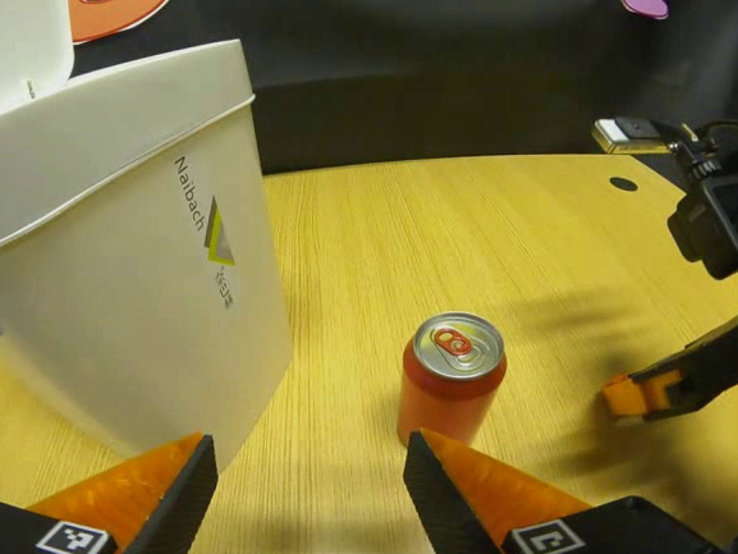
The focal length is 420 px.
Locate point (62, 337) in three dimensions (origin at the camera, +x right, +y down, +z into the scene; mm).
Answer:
(-115, 26, 121)

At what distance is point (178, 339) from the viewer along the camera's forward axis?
0.18 meters

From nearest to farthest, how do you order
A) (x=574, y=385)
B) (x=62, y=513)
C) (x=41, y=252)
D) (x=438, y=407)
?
(x=62, y=513)
(x=41, y=252)
(x=438, y=407)
(x=574, y=385)

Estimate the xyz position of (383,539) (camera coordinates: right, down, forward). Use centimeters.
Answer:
(1.5, 19.2, 21.5)

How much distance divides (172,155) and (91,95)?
0.177 ft

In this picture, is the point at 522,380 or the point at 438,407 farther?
the point at 522,380

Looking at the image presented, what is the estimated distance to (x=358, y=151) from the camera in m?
0.59

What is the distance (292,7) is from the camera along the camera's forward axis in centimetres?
42.3

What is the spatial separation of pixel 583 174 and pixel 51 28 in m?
0.74

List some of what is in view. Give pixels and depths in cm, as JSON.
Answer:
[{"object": "bin", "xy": [106, 268], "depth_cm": 13.1}, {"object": "can", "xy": [449, 374], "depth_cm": 20.3}, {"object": "counter", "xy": [375, 242], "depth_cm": 48.0}]

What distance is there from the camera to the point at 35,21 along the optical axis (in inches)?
6.45

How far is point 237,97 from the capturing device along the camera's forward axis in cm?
18.8

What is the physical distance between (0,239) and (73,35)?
21.83 inches

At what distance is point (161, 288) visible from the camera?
16.5 cm

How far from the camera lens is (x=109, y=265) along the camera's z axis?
0.13 metres

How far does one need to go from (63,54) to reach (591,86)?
2.354 ft

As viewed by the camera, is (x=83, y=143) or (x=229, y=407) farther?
(x=229, y=407)

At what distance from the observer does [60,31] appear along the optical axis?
0.627 ft
